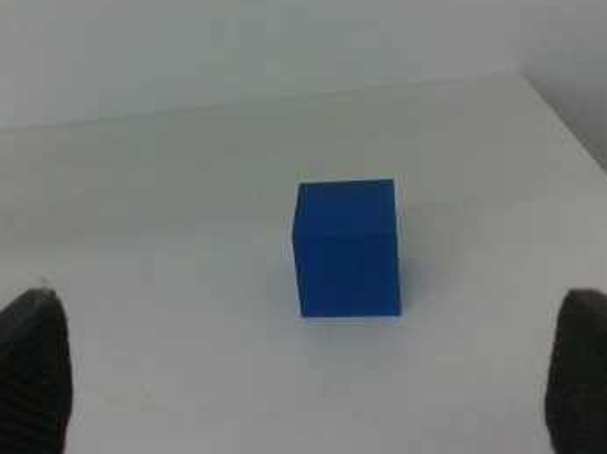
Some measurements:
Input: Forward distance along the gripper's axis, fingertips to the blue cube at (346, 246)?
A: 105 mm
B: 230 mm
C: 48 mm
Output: B
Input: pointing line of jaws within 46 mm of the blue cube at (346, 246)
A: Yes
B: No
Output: B
